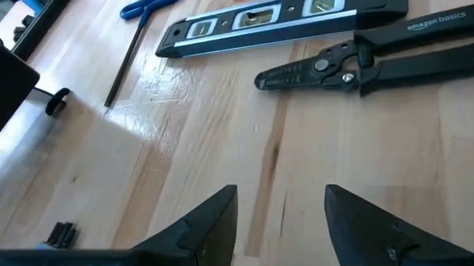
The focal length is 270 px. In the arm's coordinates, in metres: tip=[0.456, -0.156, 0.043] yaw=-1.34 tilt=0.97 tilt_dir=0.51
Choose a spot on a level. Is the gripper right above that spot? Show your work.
Level: at (265, 21)
Going straight down, the gripper lands at: (311, 227)
Gap right in the picture ≈ -0.016 m
Gap up in the picture ≈ 0.167 m
Picture right, in the arm's axes = (cos(yaw), sin(yaw)) = (cos(-1.34), sin(-1.34)) = (0.229, -0.973)
Picture up, in the arm's axes = (-sin(yaw), cos(yaw)) = (0.973, 0.229)
Move = gap right × picture right + gap up × picture up = -0.016 × (0.229, -0.973) + 0.167 × (0.973, 0.229) = (0.159, 0.054) m
Goal = tip + move = (0.456, -0.156) + (0.159, 0.054) = (0.615, -0.102) m
Distance to move = √(0.159² + 0.054²) = 0.168 m
Lined up (within 0.02 m)? 0.168 ≥ 0.02, so no
